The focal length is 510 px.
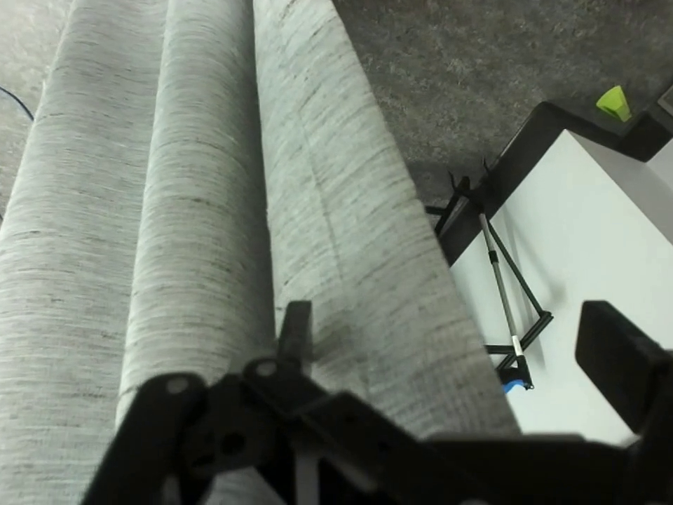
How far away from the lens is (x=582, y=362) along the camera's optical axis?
0.159m

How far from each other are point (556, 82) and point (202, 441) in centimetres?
179.8

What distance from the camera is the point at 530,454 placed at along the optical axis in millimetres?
91

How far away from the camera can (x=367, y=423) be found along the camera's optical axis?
3.58 inches

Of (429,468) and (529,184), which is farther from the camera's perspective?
(529,184)

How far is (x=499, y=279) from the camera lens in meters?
1.724

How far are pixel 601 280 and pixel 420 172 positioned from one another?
2.303 feet

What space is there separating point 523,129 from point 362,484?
1.843 m

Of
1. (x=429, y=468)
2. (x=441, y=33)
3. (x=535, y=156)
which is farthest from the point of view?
(x=535, y=156)

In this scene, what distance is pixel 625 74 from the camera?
1665 millimetres

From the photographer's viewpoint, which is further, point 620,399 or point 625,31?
point 625,31

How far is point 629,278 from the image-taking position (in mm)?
1314

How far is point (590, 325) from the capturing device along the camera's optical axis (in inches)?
6.01

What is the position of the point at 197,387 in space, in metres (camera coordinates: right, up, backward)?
(-0.029, -0.029, -0.109)

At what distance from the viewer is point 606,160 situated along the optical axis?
155.4cm

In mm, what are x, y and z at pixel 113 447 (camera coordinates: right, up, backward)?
(-40, -35, -92)

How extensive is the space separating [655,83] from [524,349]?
1.008 m

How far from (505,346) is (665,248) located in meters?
0.549

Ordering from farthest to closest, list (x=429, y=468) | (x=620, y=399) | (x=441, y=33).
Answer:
(x=441, y=33), (x=620, y=399), (x=429, y=468)

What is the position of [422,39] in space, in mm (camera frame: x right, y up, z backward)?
(245, 606, -1461)

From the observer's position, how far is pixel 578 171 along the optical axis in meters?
1.536

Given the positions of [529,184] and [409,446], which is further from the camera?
[529,184]

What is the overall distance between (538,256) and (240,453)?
1.631 meters
